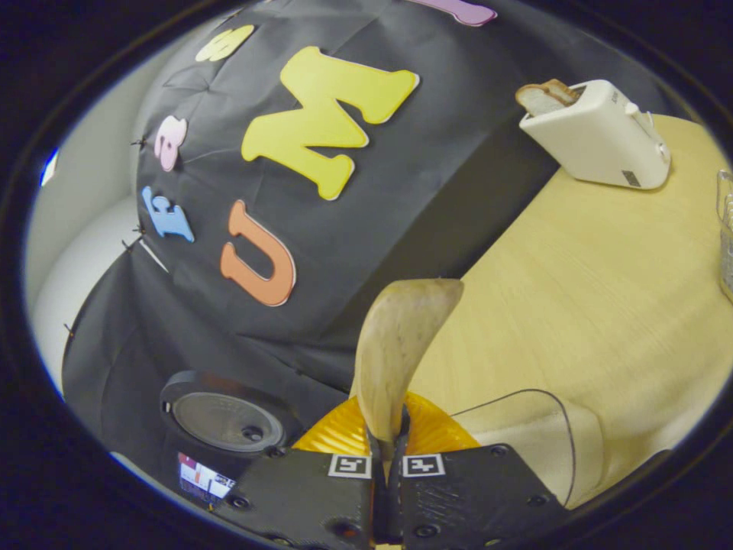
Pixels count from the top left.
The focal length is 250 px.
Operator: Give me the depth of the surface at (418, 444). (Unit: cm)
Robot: Roughly 7.6 cm.
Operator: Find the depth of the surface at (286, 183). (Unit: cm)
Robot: Roughly 54.4 cm.
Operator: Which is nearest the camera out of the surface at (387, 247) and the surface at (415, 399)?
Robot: The surface at (415, 399).
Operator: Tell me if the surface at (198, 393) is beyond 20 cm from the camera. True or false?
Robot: True.
